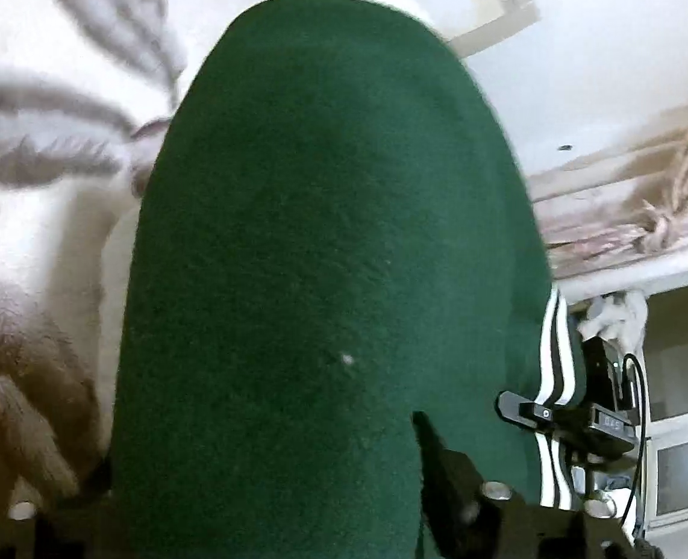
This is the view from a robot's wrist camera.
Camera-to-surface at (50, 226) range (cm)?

11.5 cm, roughly.

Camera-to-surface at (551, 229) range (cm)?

120.7 cm, roughly.

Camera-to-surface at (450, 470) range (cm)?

7.8 cm, roughly.

